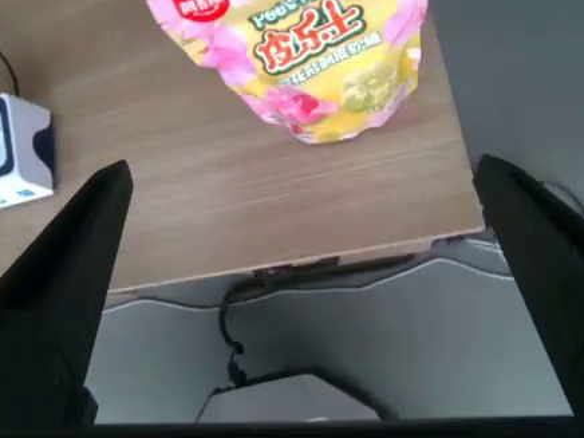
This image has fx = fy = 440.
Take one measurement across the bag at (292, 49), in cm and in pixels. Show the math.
Physical span ≈ 17.9 cm
Edges: (184, 49), (419, 49)
Span in pixels = 419 - 184 = 235 px
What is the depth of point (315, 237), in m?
0.41
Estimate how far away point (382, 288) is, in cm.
108.1
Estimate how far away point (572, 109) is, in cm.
103.0
